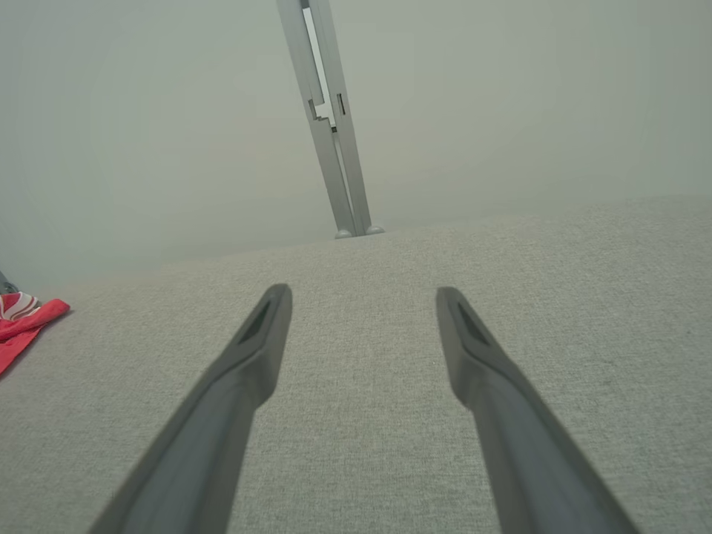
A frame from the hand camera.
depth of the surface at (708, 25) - 525 mm
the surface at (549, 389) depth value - 223 mm
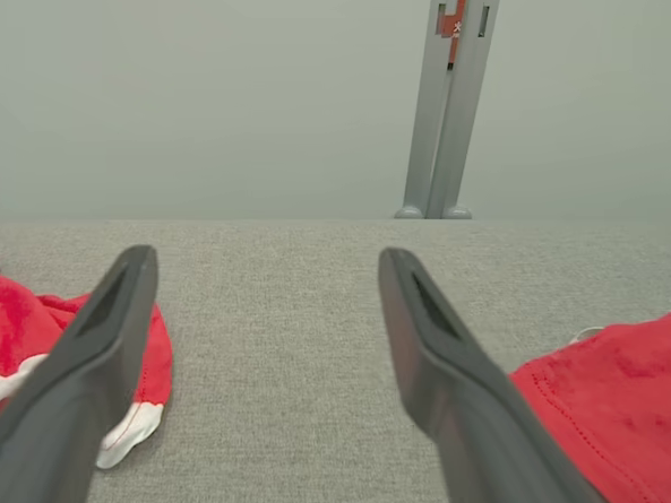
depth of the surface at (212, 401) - 256 mm
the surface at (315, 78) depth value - 668 mm
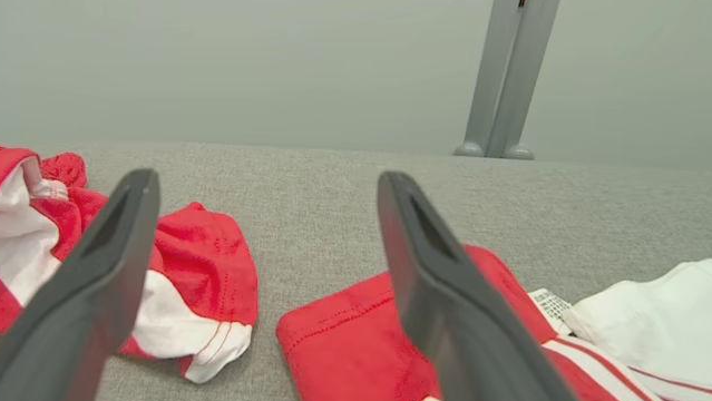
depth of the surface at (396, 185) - 105 mm
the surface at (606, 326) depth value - 286 mm
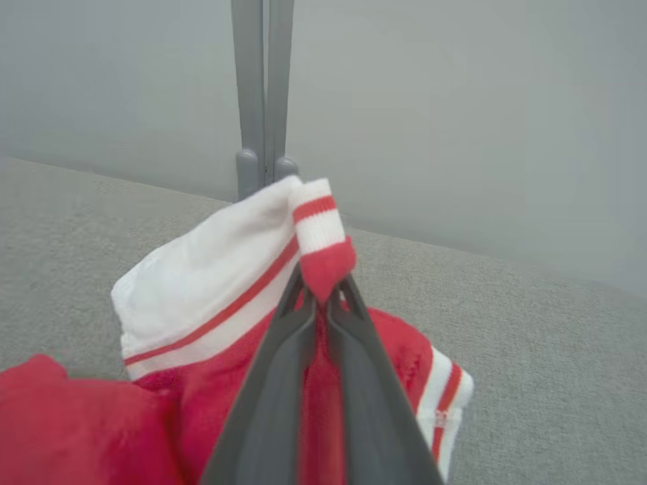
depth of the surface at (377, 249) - 301 mm
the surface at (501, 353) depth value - 245 mm
